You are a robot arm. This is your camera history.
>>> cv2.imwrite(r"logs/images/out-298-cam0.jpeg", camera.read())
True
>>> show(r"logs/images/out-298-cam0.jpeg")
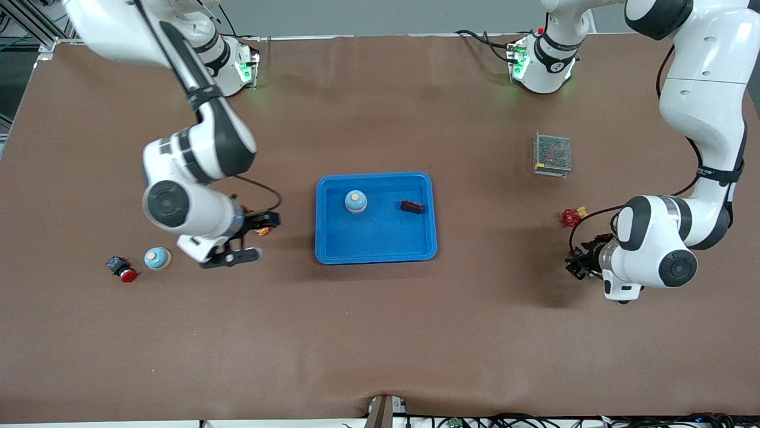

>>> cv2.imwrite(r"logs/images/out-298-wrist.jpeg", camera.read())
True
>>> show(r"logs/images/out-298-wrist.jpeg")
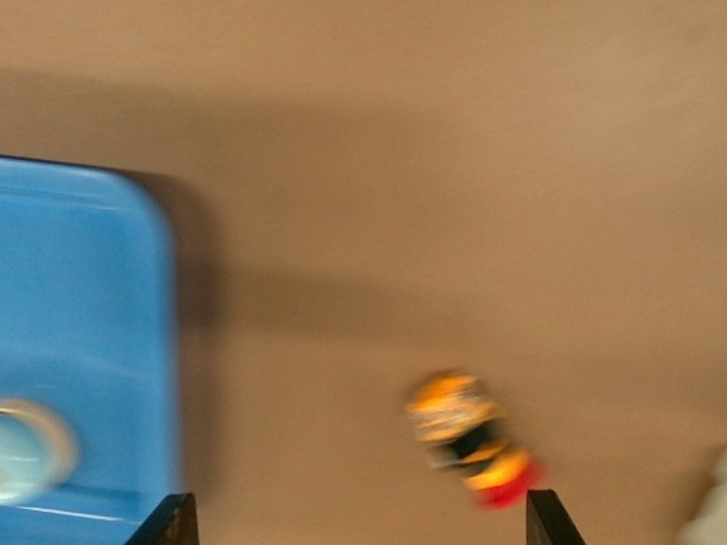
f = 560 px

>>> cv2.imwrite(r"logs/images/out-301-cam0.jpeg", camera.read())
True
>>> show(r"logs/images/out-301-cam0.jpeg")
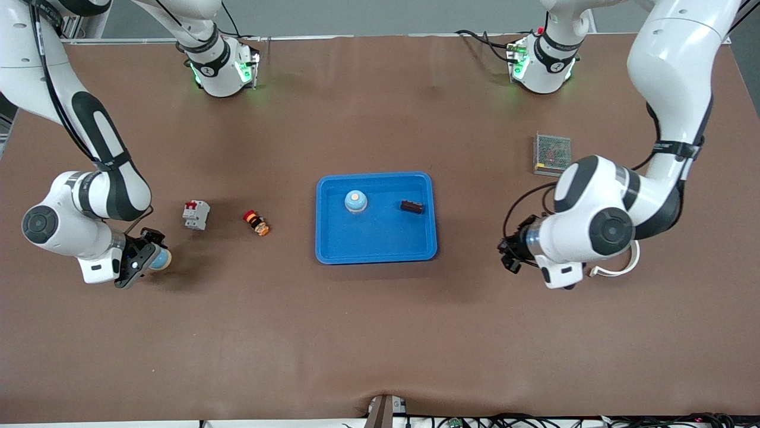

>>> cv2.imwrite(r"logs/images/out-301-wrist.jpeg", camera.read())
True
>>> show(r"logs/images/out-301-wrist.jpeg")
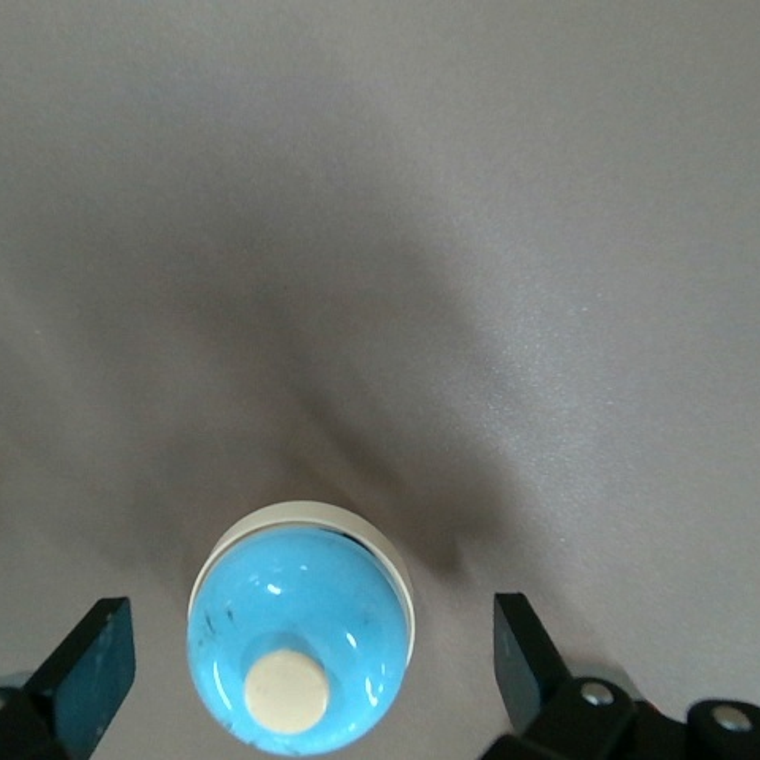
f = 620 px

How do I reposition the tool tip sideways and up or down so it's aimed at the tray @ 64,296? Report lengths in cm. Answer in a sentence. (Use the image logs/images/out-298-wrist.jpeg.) To center the tray @ 64,296 on the tool axis, the gripper moves 18.4 cm to the left and 4.2 cm up.
